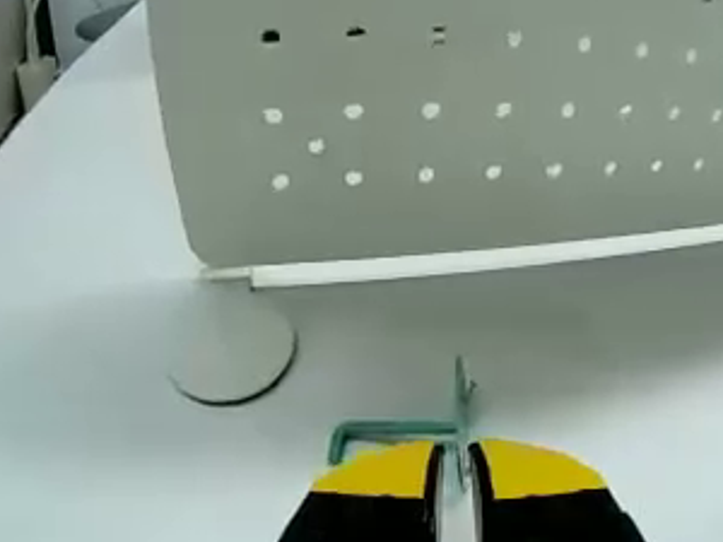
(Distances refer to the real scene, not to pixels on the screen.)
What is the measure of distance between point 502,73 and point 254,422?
0.141 m

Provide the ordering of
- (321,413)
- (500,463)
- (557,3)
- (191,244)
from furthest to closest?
(191,244) → (321,413) → (557,3) → (500,463)

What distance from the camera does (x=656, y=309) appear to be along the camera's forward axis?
19.2 centimetres

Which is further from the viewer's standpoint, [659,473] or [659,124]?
[659,124]

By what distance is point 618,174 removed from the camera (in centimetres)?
18.8

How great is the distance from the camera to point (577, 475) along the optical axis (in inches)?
3.18

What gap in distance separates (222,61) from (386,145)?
2.43 inches

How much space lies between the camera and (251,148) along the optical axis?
164 millimetres

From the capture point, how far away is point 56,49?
1.904m

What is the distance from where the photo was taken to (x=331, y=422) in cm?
16.2

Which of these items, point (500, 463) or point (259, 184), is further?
point (259, 184)

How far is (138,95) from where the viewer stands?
0.344m

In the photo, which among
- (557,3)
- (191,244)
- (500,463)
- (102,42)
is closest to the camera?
(500,463)

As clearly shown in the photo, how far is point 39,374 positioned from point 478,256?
0.191 metres

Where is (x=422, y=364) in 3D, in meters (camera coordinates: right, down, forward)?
(0.021, 0.034, 0.178)

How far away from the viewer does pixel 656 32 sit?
0.473ft

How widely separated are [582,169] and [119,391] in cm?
19.5

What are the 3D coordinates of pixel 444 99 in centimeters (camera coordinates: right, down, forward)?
(2.7, -5.6, 15.9)

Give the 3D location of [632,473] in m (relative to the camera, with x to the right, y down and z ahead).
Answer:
(0.085, 0.070, 0.141)

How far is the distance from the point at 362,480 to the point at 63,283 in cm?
17.8

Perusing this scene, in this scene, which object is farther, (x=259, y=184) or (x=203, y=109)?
(x=259, y=184)

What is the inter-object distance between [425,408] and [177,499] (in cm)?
8.7

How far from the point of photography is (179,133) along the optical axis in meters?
0.157
